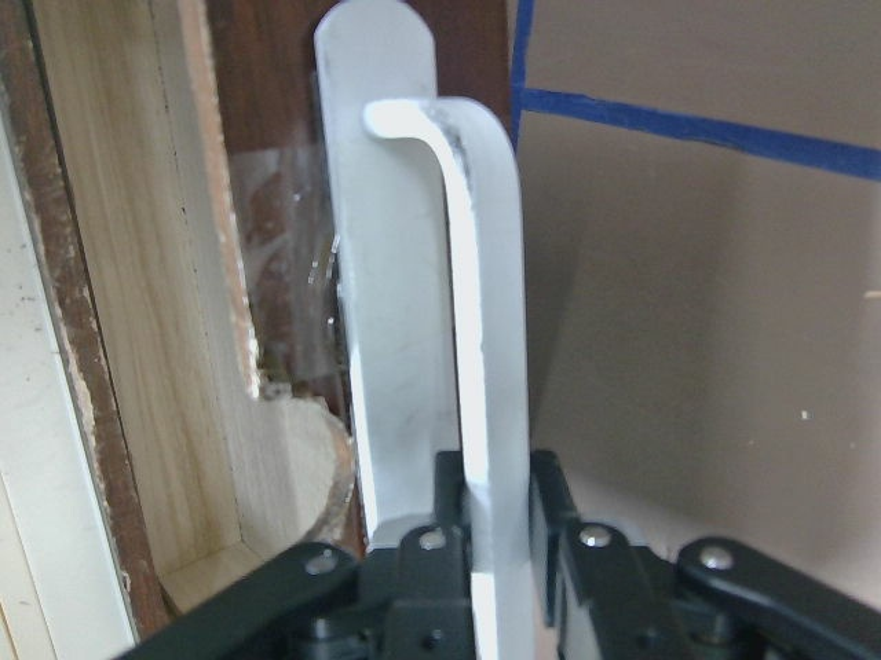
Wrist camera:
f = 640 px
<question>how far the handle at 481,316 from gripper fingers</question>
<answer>5.5 cm</answer>
